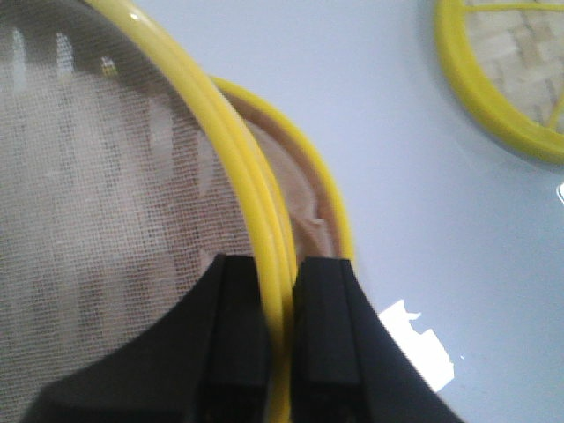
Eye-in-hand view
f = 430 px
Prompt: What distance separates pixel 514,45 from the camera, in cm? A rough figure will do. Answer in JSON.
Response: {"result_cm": 32}

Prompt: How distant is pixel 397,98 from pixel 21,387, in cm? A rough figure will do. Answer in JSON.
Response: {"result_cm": 28}

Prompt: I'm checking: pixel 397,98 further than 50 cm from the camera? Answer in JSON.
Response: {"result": false}

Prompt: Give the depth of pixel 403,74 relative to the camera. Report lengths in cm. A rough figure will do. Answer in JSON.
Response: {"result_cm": 33}

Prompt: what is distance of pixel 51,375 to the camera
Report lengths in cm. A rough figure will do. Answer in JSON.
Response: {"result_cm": 14}

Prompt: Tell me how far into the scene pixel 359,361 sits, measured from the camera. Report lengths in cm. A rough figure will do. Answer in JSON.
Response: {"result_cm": 8}

